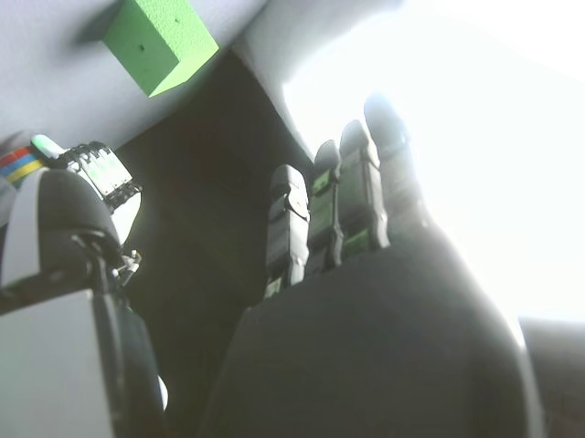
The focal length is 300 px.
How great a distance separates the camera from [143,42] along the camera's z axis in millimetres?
247

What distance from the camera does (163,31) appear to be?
0.789 ft

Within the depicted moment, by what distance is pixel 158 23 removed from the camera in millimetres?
238

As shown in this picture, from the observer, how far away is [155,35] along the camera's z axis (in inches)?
9.42

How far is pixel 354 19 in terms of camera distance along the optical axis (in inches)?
17.00
